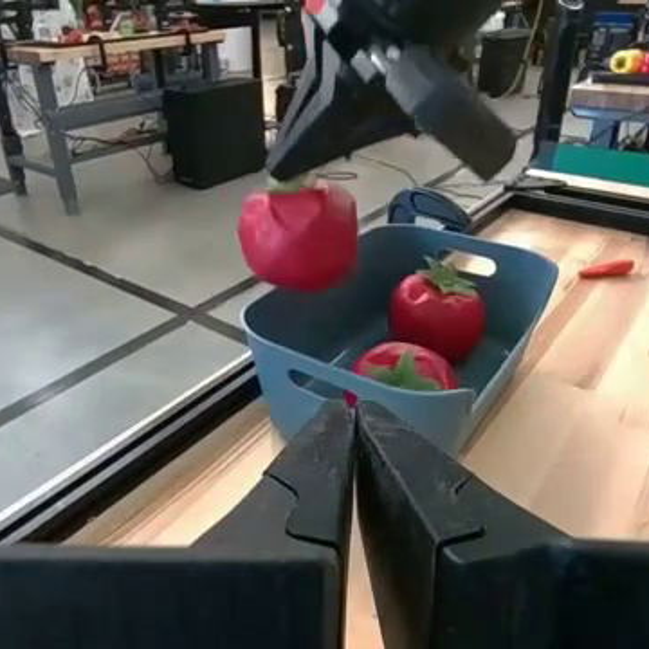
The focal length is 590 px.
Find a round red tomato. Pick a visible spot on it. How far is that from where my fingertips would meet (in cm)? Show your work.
Where the fingertips would meet: at (357, 431), depth ≈ 11.0 cm
Round red tomato: at (298, 235), depth ≈ 31.2 cm
Ahead = object depth − fingertip depth = 31.2 − 11.0 = 20.2 cm
Right of the fingertips ≈ -1.3 cm
Down from the fingertips ≈ -6.9 cm
Distance = √(ahead² + right² + down²) = √(20.2² + (-1.3)² + (-6.9)²) = 21.4 cm
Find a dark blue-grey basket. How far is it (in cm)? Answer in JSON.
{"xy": [336, 343], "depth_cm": 44.3}
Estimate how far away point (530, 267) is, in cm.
41.0
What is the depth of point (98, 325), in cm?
233.6
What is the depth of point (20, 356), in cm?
215.3
